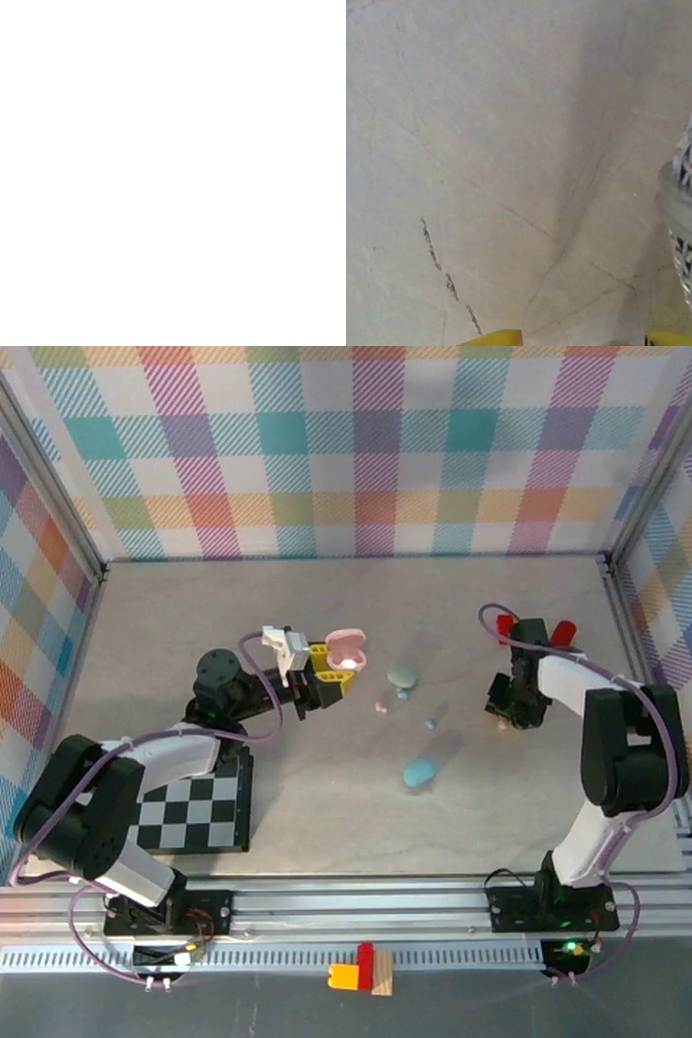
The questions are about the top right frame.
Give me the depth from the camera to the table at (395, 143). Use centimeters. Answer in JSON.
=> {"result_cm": 9.7}
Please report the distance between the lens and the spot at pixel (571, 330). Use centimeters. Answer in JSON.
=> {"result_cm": 9.6}
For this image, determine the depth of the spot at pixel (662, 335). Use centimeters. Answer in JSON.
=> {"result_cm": 8.1}
